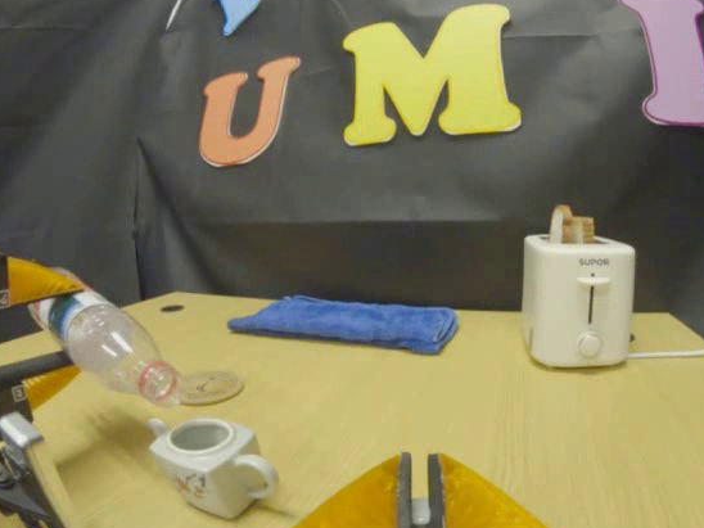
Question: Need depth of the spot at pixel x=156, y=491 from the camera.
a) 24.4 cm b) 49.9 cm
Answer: a)

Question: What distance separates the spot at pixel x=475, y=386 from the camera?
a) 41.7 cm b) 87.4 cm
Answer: a)

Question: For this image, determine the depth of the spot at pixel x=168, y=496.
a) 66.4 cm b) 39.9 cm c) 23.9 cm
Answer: c)

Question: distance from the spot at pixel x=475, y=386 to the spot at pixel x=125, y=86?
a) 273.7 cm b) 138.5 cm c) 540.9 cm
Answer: b)

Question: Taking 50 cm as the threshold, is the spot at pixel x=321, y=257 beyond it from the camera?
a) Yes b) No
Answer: a)

